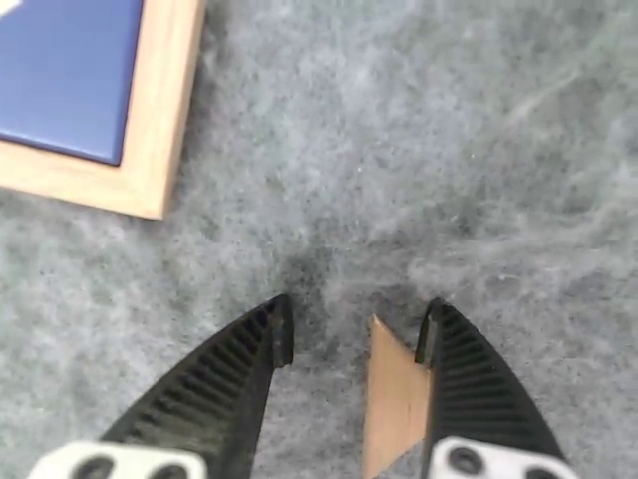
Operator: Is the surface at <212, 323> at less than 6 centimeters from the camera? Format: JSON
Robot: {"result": false}
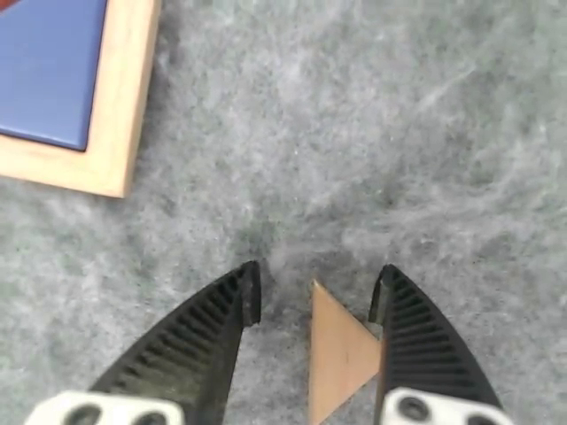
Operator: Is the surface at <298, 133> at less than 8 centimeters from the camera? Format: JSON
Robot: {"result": false}
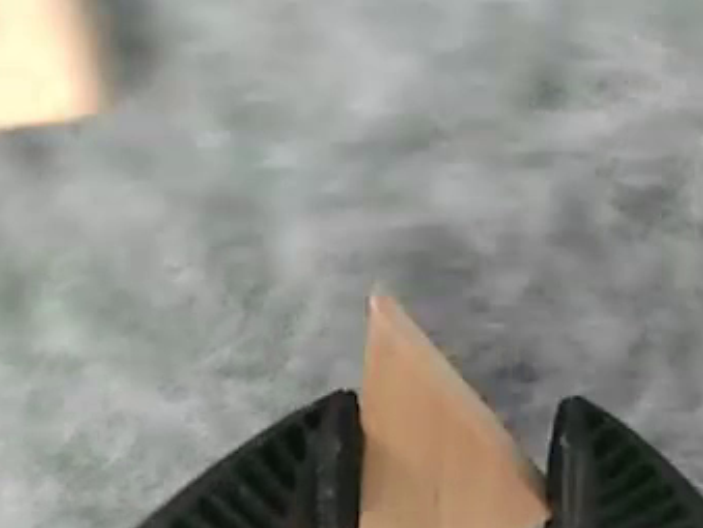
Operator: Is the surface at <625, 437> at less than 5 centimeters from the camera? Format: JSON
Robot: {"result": false}
